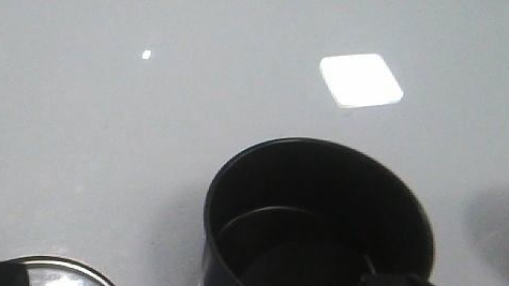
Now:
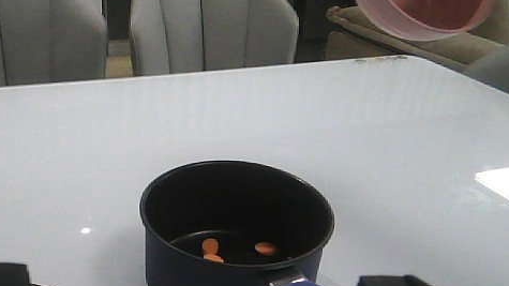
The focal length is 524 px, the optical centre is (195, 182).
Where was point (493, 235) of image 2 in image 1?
out of view
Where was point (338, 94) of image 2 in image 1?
out of view
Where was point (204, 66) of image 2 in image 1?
out of view
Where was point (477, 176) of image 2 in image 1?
out of view
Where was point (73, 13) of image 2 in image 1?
out of view
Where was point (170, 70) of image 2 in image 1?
out of view
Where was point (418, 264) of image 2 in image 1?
out of view
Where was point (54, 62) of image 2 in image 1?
out of view
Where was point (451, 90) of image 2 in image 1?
out of view
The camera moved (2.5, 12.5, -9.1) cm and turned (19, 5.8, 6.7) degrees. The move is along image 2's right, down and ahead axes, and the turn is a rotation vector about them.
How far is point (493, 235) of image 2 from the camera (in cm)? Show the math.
Match in image 1: out of view, so can't triangulate
Depth by eye ≈ 57.9 cm
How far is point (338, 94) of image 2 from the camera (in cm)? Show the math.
Match in image 1: out of view, so can't triangulate
Depth by eye ≈ 94.1 cm
